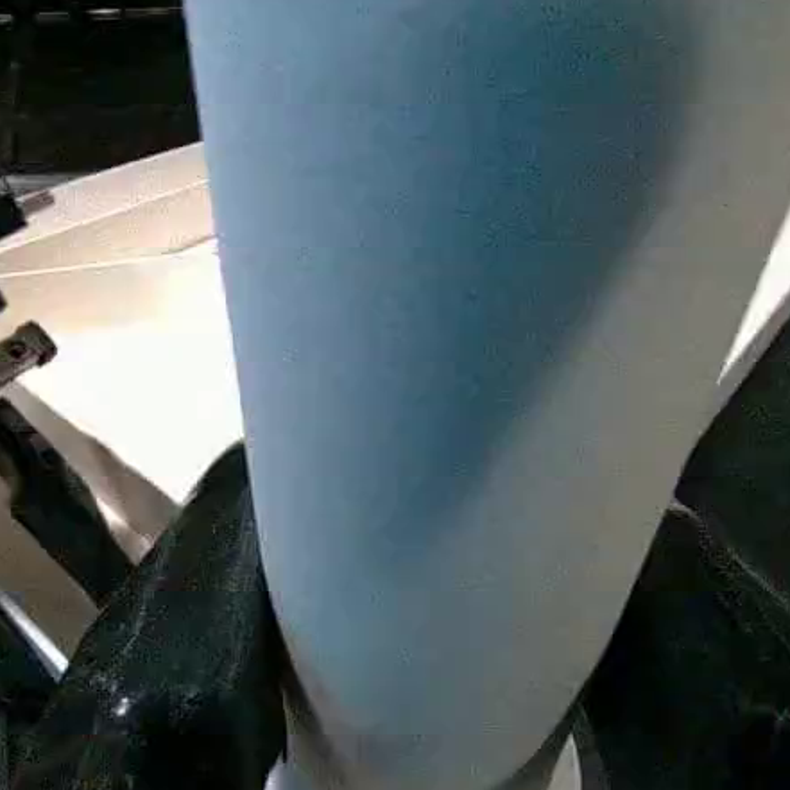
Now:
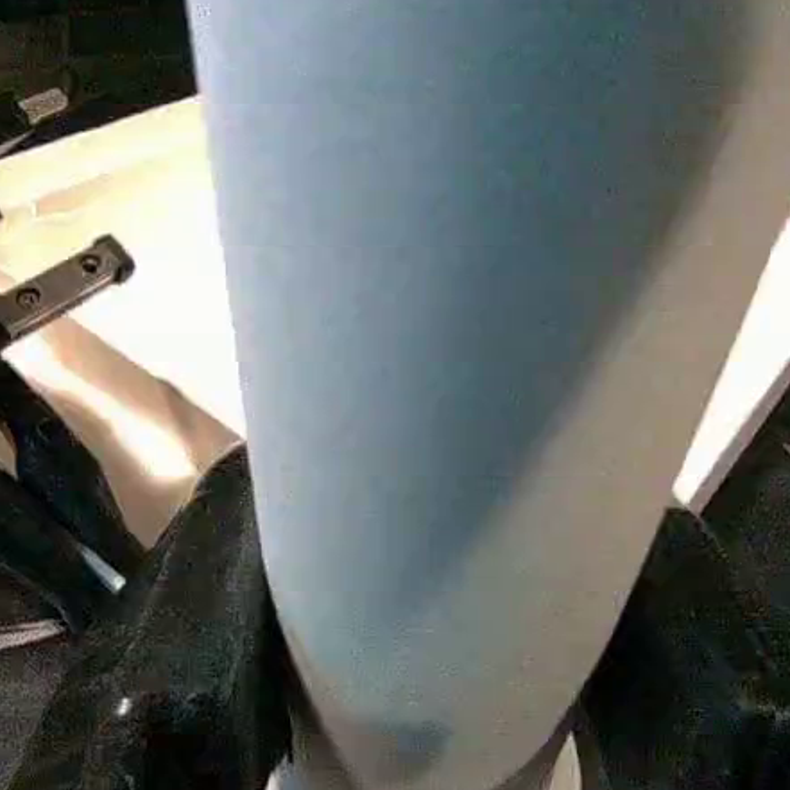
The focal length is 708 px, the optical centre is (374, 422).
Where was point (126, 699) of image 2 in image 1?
on the gripper
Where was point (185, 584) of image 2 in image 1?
on the gripper
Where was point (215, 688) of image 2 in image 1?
on the gripper
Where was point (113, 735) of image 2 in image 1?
on the gripper
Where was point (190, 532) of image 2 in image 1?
on the gripper
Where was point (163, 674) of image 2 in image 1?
on the gripper
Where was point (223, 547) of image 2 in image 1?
on the gripper
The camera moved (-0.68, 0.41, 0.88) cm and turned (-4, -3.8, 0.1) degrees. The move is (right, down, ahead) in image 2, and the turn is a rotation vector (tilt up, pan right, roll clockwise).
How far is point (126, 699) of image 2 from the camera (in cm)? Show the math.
Match in image 1: it moves with the camera, so can't triangulate
Depth ≈ 5.6 cm
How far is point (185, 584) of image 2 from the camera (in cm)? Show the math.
Match in image 1: it moves with the camera, so can't triangulate
Depth ≈ 6.8 cm
